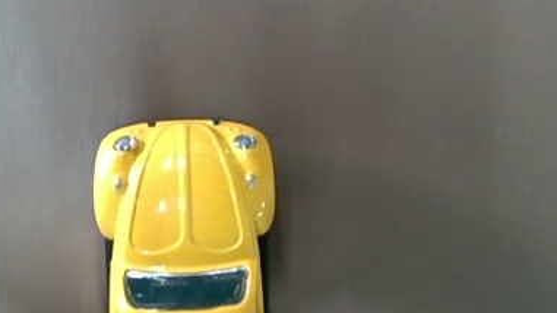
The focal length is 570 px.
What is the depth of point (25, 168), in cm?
15.9
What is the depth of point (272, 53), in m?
0.162
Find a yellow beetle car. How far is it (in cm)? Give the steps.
Pixel: (186, 281)
Endpoints: (110, 299), (262, 299)
Apparent size = 262 - 110 = 152 px
Real size ≈ 3.6 cm
Distance = focal length · real size / apparent size = 570 · 3.6 / 152 = 13.5 cm
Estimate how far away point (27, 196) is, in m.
0.159
